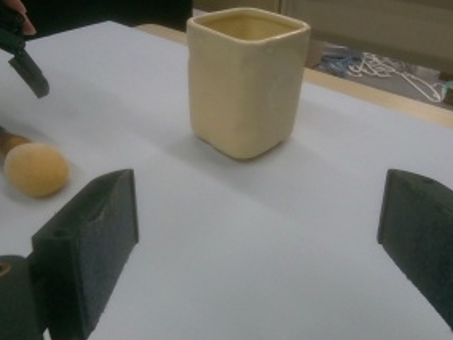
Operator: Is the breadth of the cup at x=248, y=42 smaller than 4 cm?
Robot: No.
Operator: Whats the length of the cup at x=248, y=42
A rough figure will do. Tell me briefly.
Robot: Roughly 14 cm.
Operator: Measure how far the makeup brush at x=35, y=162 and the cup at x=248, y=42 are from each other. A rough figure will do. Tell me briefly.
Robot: Around 18 cm.
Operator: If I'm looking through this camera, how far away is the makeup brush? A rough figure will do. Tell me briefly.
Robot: Somewhere near 26 cm.
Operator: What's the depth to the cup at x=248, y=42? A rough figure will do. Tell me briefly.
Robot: 25 cm.
